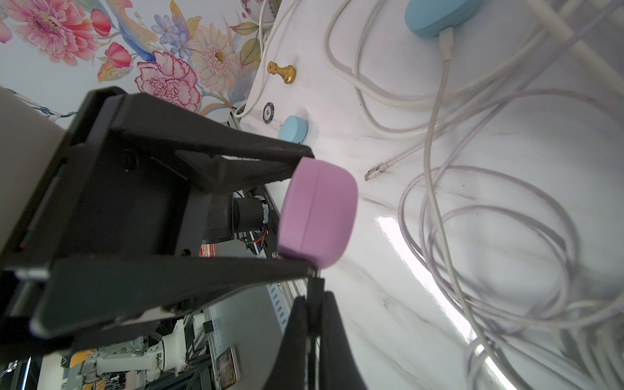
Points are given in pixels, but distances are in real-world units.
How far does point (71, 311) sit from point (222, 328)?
26.85 inches

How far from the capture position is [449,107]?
197mm

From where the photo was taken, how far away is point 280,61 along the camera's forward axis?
424 millimetres

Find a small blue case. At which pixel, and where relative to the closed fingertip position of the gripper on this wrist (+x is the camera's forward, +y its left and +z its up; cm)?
(292, 128), offset (25.0, 1.9, 13.7)

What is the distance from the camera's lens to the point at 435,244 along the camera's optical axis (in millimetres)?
204

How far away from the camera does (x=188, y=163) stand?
0.349ft

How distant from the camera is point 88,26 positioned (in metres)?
0.395

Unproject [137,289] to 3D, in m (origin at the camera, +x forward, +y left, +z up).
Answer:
(0.067, 0.051, -0.029)

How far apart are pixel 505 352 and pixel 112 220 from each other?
0.861 ft

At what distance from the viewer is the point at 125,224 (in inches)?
3.55

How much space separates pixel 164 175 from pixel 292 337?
0.093 m

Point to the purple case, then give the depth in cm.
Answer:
(318, 213), 7.8 cm

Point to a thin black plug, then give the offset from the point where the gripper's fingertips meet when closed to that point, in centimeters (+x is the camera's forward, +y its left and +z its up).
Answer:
(315,287), offset (-1.1, -0.4, 1.4)

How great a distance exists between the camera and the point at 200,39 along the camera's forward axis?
0.486 m

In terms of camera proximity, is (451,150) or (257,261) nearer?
(257,261)

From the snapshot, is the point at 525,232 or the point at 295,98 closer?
the point at 525,232

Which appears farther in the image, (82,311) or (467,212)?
(467,212)

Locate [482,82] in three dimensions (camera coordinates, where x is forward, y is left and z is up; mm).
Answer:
(176, -144, 79)

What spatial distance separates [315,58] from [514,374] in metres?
0.393

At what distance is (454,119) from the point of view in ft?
0.633

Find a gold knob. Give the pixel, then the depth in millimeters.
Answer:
[282, 72], 378 millimeters

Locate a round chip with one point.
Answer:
[268, 113]
